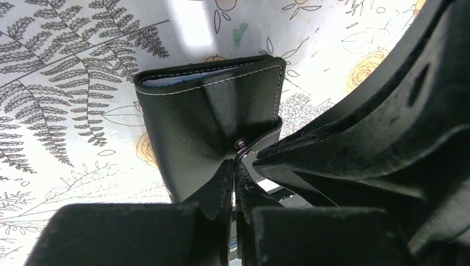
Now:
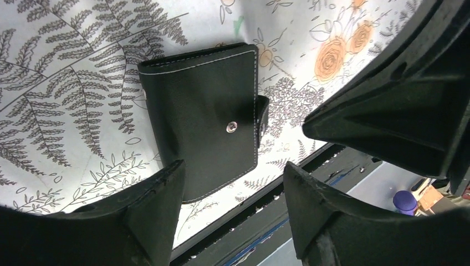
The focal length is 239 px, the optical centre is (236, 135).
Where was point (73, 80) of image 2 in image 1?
[24, 94]
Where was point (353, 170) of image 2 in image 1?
hidden
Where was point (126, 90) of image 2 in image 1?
[93, 105]
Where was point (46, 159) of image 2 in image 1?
[8, 167]
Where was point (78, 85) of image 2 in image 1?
[31, 99]
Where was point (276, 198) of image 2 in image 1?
hidden
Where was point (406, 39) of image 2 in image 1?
moved
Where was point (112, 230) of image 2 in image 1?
on the gripper
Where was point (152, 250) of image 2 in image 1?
on the gripper
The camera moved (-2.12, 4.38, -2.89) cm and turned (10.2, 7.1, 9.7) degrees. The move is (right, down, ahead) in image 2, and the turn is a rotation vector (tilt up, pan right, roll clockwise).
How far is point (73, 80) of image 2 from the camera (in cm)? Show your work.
In image 1: (24, 94)
Lens distortion: small
Corrected for the turn = (24, 94) rotated by (-10.2, -7.1, -9.7) degrees = (-36, 178)
Disparity in x = -36 - 73 = -109 px
Pixels from centre = -36 - 236 = -272 px
Depth = (focal length × move right - pixels from centre × move ahead) / disparity = (239 × (-2.12) - (-272) × (-2.89)) / (-109) = (-506.68 - 786.08) / (-109) = -1292.76 / (-109) = 11.9 cm
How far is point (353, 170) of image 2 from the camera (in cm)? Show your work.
In image 1: hidden, so can't triangulate
Depth by eye ≈ 37.2 cm
